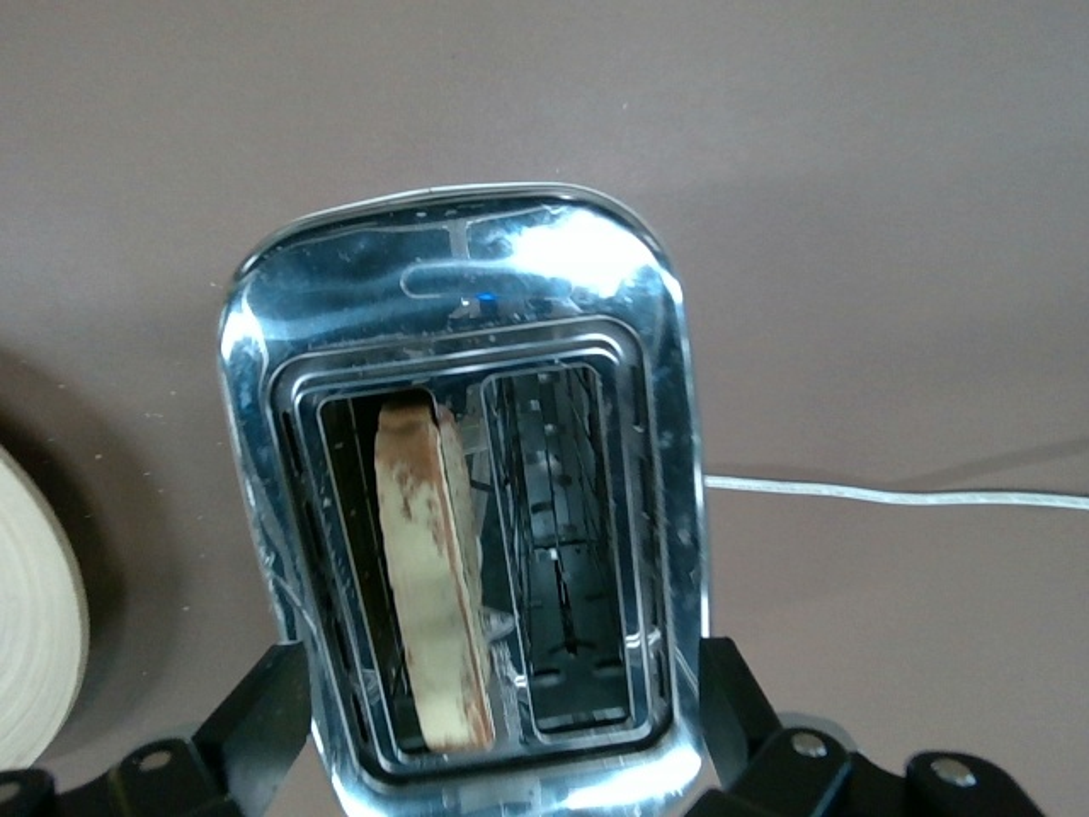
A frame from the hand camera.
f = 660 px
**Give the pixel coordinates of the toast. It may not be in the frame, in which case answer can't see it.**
column 436, row 577

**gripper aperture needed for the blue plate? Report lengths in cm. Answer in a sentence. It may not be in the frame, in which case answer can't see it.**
can't see it

